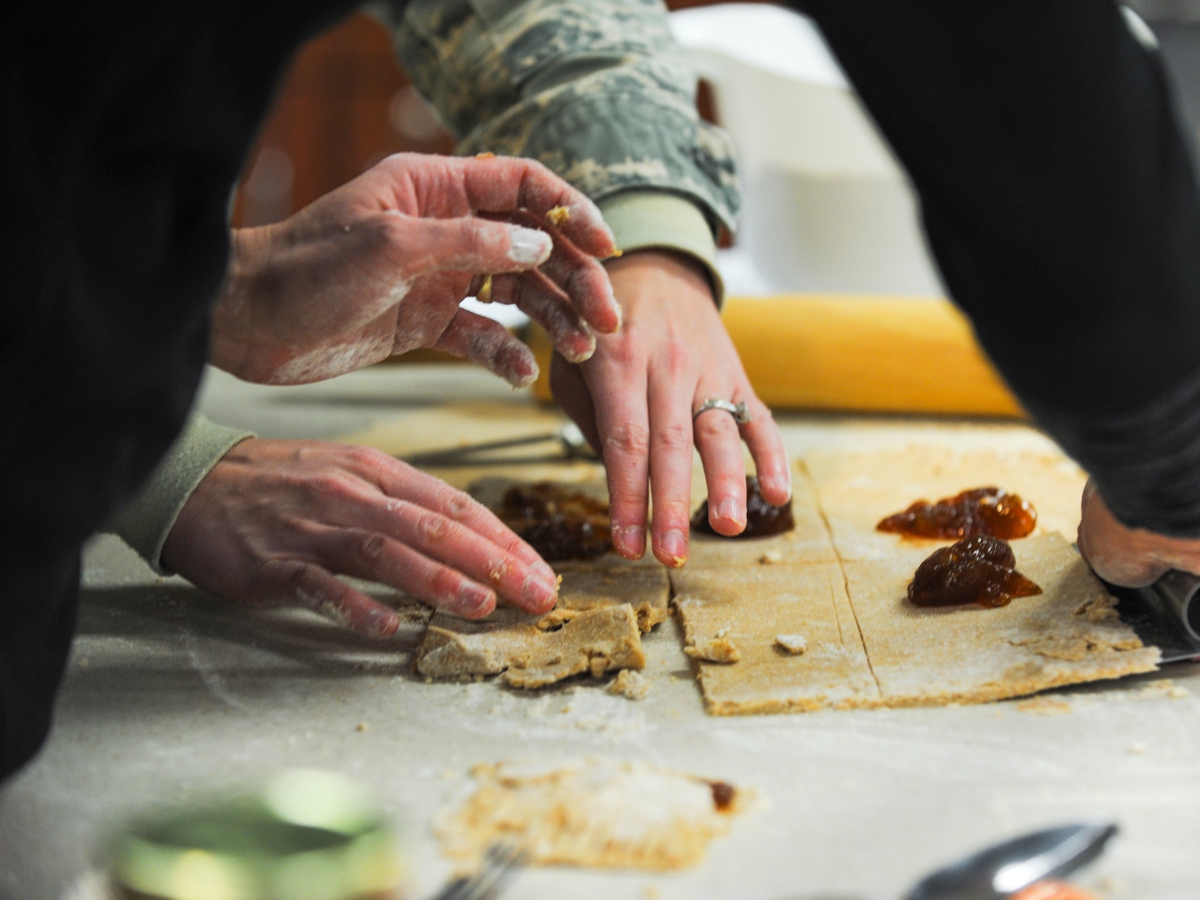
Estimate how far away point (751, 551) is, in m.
1.254
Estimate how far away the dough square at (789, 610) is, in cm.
115.6
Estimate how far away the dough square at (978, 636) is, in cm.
113.9
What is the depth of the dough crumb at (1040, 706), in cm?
110.3
